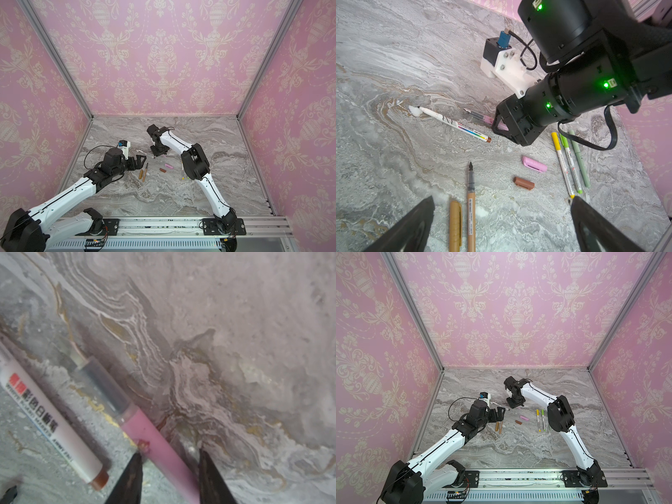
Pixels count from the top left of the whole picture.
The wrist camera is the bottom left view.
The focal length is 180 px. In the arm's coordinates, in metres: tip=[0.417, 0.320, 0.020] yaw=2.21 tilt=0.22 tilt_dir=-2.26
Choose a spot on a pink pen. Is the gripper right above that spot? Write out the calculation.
Pink pen: at (155, 439)
Going straight down, the gripper lands at: (167, 462)
Gap right in the picture: about -0.005 m
Gap up in the picture: about 0.018 m
Picture right, in the arm's axes = (cos(yaw), sin(yaw)) = (cos(2.21), sin(2.21)) = (-0.597, 0.803)
Picture up, in the arm's axes = (-sin(yaw), cos(yaw)) = (-0.803, -0.597)
Move = gap right * picture right + gap up * picture up = -0.005 * (-0.597, 0.803) + 0.018 * (-0.803, -0.597) = (-0.011, -0.015) m
New position = tip + move = (0.417, 0.320) + (-0.011, -0.015) = (0.406, 0.305) m
Distance to move = sqrt((-0.011)^2 + (-0.015)^2) = 0.019 m
Lined up (within 0.02 m)? 0.019 < 0.02, so yes
